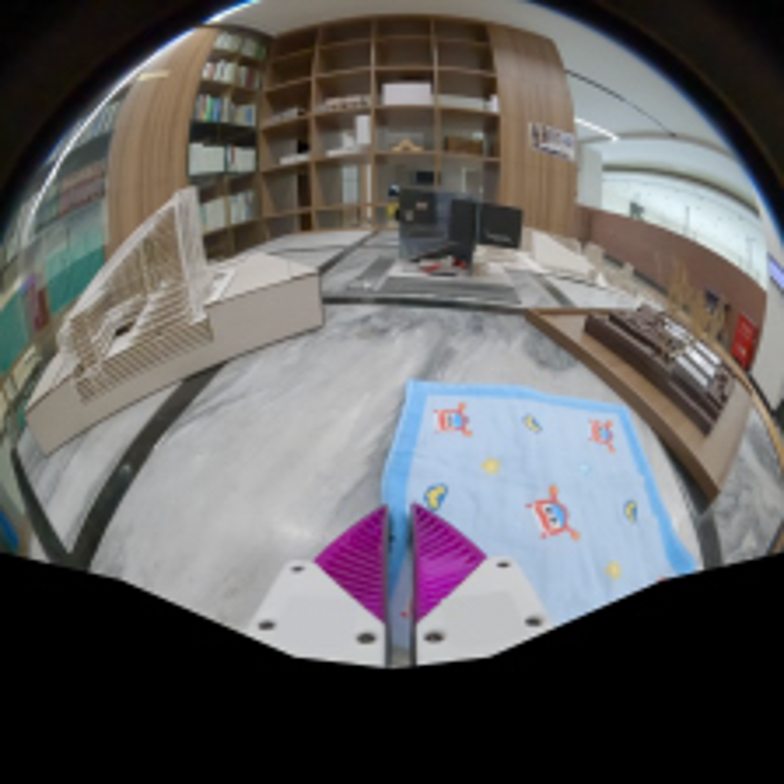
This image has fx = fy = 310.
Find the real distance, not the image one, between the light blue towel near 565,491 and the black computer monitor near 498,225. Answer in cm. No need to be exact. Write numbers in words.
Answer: fifty-five centimetres
